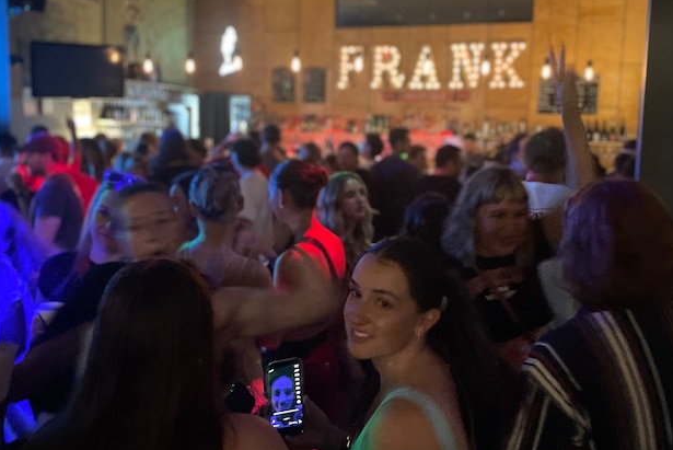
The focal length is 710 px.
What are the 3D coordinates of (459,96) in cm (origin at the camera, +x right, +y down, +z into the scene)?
(193, -201, 1128)

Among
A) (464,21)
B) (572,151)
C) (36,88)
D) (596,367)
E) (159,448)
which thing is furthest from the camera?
(464,21)

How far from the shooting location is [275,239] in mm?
4110

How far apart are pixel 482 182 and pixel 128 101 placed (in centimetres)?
905

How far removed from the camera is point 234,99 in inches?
489

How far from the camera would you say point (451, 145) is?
601 centimetres

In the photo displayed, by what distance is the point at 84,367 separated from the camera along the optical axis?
49.0 inches

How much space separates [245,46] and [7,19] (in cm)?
452

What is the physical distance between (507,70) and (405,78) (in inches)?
63.0

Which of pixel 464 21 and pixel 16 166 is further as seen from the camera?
pixel 464 21

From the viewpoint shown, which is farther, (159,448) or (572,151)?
(572,151)

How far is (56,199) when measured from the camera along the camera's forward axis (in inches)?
157

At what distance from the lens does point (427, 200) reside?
2.95 metres

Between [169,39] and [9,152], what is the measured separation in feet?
21.3

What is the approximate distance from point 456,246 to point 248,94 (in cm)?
1035

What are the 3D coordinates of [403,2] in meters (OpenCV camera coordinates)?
(1.07, -3.55, 11.54)

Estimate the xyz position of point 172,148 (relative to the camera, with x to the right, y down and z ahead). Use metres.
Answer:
(-1.20, -0.56, 5.28)

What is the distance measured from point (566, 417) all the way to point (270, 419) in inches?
25.2

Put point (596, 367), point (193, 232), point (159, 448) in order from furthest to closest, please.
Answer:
point (193, 232), point (596, 367), point (159, 448)

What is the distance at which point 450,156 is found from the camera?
5.86m

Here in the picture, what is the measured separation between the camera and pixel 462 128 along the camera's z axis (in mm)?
11257

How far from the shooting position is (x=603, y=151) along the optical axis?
10.4m

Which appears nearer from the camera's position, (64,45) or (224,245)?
(224,245)
